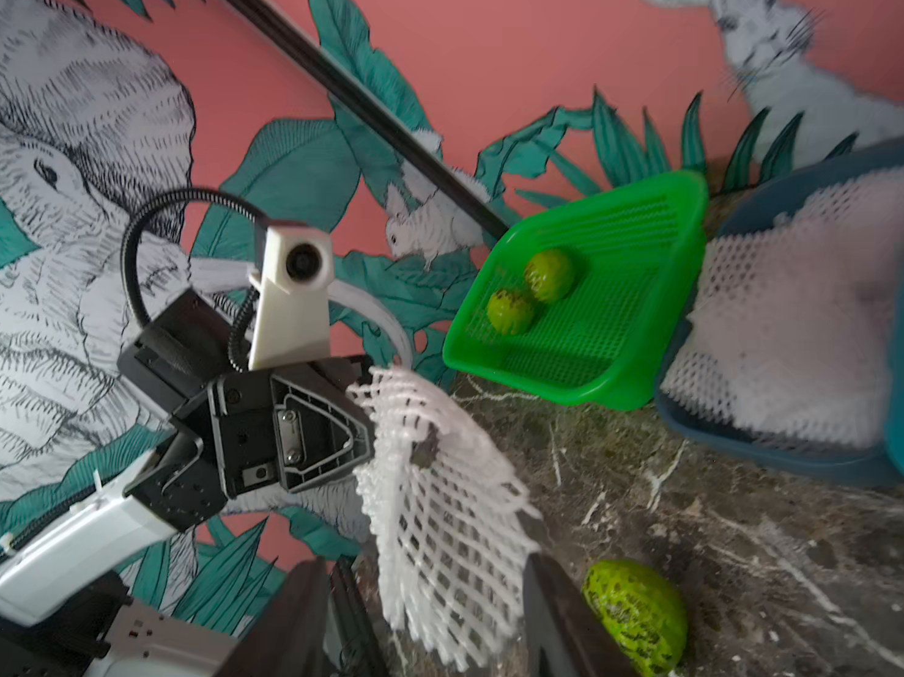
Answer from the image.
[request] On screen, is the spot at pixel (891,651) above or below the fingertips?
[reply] In the image, the spot at pixel (891,651) is below the fingertips.
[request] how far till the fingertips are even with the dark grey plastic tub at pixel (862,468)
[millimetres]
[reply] It's 129mm.
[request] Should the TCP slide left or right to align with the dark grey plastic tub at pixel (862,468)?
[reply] For the dark grey plastic tub at pixel (862,468), it's right.
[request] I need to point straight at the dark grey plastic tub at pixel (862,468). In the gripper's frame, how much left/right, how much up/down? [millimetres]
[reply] Aligning the claw with the dark grey plastic tub at pixel (862,468) in the gripper frame takes 265mm to the right and 84mm down.
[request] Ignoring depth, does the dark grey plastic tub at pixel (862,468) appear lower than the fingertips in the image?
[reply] No.
